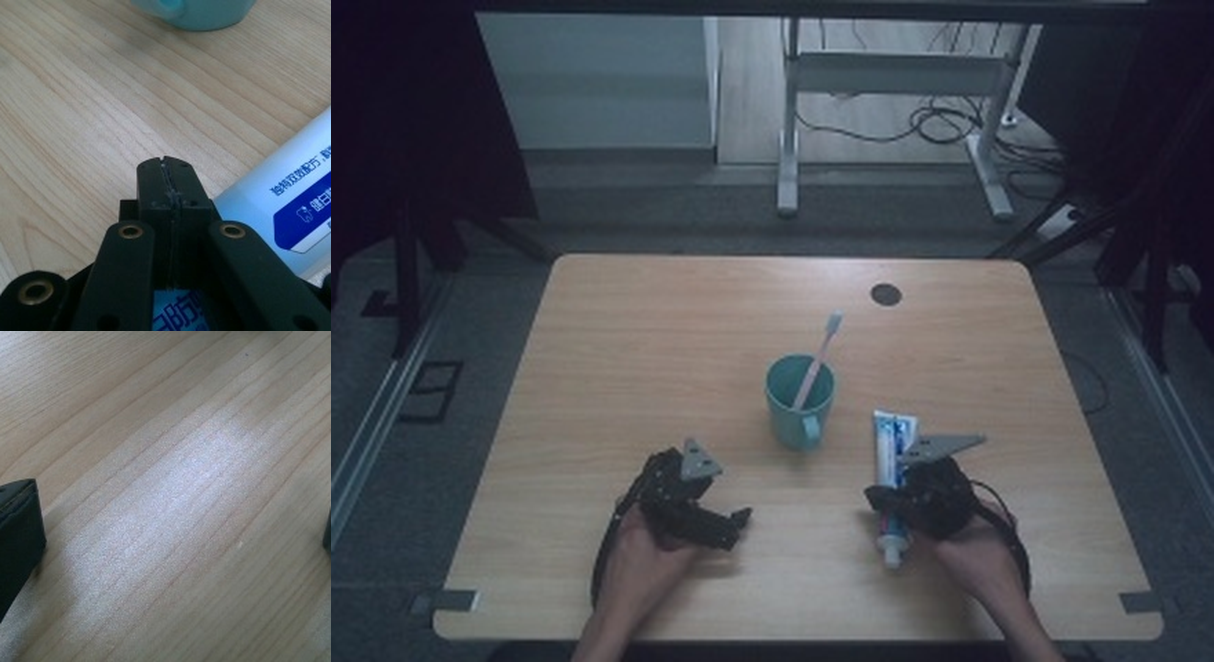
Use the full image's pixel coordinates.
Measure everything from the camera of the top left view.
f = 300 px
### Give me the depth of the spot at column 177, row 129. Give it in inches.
6.0 in from the camera.

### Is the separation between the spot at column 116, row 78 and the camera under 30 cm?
Yes.

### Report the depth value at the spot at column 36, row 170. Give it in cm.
It's 14.8 cm away.

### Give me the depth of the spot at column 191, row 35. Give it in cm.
Roughly 17.8 cm from the viewpoint.

